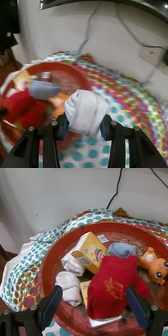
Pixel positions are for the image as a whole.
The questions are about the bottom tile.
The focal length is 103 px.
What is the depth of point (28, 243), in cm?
54.3
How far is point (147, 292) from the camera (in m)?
0.145
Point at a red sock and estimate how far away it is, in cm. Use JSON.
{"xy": [112, 285], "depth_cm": 12.9}
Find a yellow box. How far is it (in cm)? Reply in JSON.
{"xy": [90, 249], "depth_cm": 18.2}
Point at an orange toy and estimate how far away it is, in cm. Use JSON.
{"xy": [156, 266], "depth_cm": 18.9}
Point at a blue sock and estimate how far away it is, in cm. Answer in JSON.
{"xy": [121, 250], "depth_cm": 18.5}
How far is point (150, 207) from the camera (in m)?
0.361
